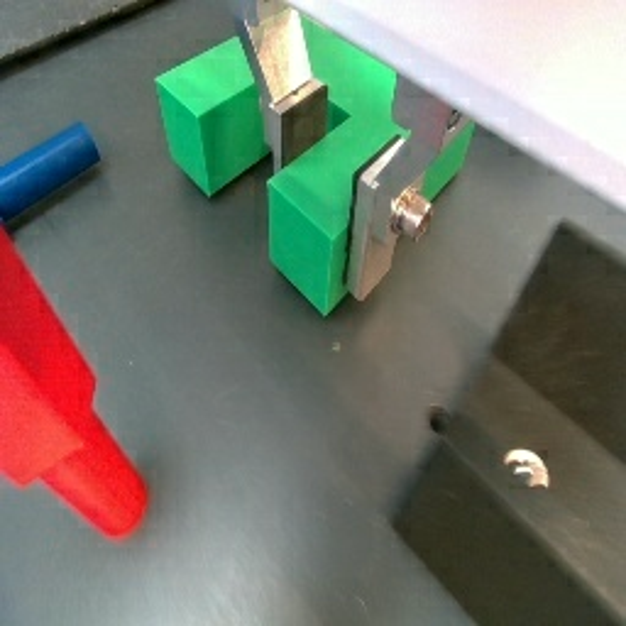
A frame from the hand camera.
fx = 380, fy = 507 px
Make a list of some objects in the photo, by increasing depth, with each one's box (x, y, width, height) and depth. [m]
1. red plastic part: [0, 227, 147, 311]; 0.067 m
2. blue cylinder: [0, 122, 100, 98]; 0.168 m

